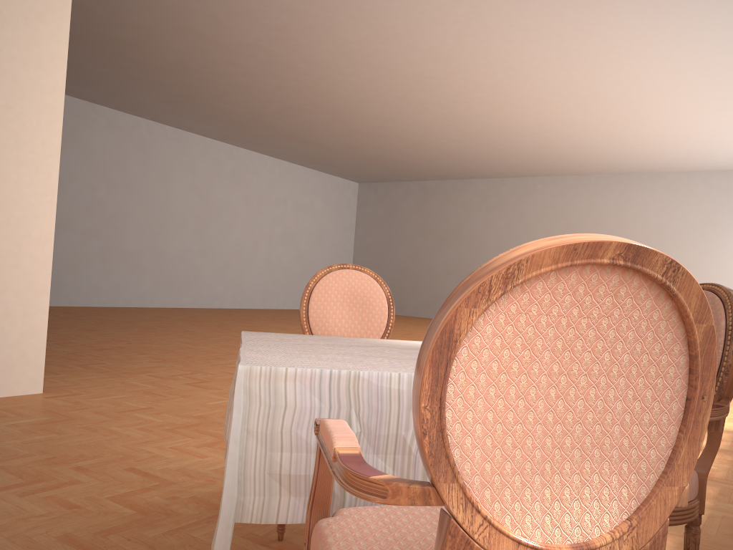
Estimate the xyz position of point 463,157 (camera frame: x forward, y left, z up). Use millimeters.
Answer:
(14954, -2285, 2956)

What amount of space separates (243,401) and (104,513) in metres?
1.29

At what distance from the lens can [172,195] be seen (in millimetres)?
14138

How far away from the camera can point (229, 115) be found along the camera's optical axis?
1265cm

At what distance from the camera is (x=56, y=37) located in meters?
4.03

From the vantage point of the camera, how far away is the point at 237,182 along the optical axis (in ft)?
51.6

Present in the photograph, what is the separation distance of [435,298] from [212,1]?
39.7 feet

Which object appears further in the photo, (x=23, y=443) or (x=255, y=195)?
(x=255, y=195)

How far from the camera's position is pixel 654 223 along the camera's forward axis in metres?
15.1

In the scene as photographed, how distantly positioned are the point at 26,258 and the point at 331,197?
596 inches

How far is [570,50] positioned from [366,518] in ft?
26.7

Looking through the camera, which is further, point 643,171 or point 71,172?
point 643,171

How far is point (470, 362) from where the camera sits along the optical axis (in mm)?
749

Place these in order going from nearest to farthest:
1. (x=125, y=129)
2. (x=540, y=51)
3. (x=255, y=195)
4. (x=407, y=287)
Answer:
(x=540, y=51) < (x=125, y=129) < (x=255, y=195) < (x=407, y=287)

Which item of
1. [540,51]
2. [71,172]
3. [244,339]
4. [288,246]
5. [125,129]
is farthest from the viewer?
[288,246]

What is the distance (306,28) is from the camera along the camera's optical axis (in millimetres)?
7975

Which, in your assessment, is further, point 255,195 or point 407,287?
point 407,287

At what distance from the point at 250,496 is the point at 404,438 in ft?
1.06

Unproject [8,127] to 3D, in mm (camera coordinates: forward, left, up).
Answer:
(3816, 2154, 935)

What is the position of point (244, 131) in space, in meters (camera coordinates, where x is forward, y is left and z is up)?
(13.94, 2.68, 3.32)

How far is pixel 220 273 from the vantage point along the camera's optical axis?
15437mm

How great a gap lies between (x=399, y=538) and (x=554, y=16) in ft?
23.8

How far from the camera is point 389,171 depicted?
17.5m
